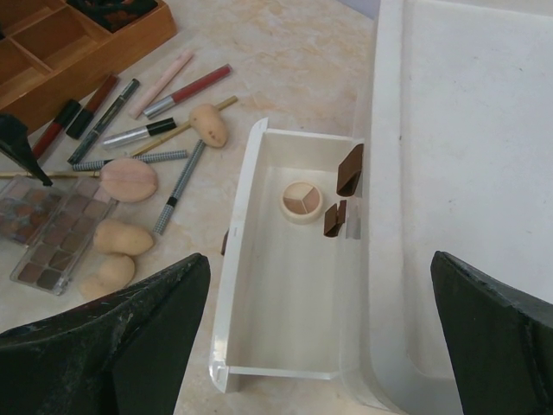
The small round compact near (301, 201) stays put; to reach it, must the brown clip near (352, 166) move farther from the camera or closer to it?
farther
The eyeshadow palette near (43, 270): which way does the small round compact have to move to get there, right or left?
left
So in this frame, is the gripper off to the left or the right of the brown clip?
left
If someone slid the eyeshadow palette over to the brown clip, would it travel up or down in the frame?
up
